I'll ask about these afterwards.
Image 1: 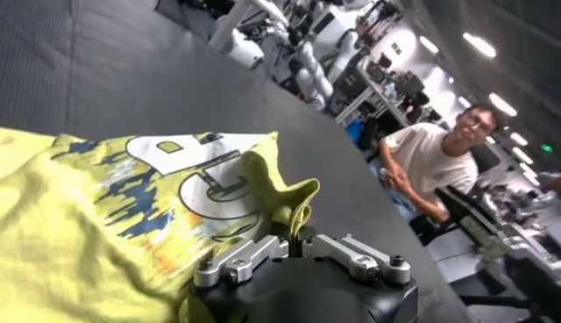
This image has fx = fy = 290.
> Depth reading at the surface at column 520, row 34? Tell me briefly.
Approximately 475.2 cm.
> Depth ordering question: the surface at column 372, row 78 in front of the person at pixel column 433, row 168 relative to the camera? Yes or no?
no
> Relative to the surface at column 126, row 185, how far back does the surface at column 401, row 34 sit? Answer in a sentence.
It's 531.8 cm farther away.
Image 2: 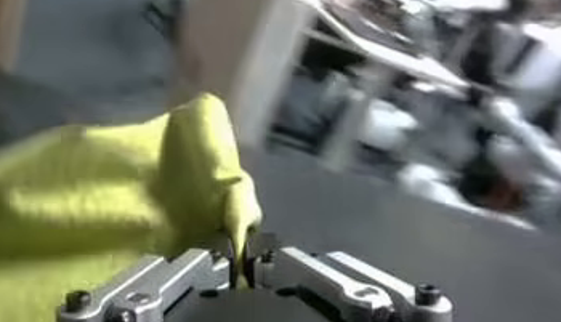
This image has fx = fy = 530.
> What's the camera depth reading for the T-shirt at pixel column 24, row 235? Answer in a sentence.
I'd say 31.3 cm.
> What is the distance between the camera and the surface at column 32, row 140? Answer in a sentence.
The camera is 46.9 cm from the surface at column 32, row 140.
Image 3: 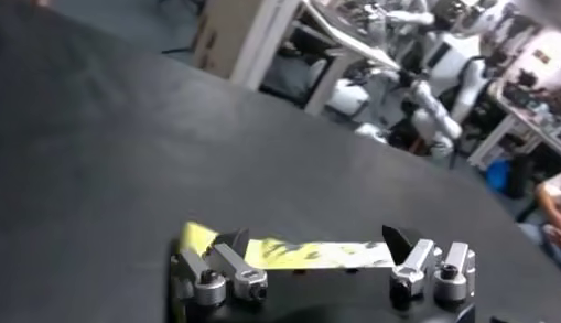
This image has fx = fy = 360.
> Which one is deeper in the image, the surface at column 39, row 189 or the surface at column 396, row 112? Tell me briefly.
Farther: the surface at column 396, row 112
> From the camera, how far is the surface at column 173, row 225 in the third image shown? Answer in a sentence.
The depth is 32.4 cm.
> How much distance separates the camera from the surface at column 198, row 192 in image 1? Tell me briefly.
Around 25.0 cm.
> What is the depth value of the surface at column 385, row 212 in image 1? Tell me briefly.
62.0 cm from the camera.
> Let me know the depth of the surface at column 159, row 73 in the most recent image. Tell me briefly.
Close to 50.6 cm.
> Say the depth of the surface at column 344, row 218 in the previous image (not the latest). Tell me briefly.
Approximately 60.9 cm.
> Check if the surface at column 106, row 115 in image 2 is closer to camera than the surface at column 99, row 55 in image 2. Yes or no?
yes
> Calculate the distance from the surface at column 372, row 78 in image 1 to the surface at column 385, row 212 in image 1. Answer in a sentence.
It's about 416.7 cm.
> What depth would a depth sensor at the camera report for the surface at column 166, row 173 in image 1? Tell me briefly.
Around 24.4 cm.
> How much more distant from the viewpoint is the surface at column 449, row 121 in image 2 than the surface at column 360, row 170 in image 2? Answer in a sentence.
It's 162.2 cm farther away.
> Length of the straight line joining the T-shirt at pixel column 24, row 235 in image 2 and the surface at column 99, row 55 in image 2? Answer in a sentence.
The distance is about 261.4 cm.
